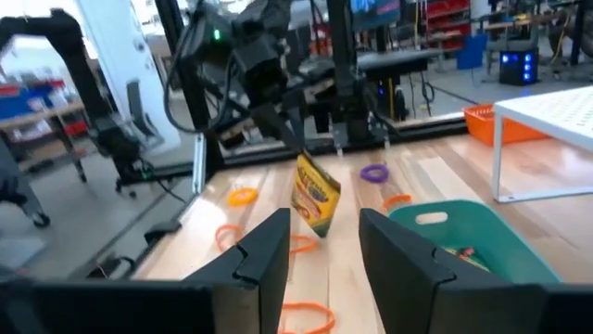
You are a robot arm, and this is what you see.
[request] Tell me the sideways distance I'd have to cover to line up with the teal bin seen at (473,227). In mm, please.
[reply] 175mm right.
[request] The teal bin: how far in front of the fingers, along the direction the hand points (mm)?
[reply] 180mm more.
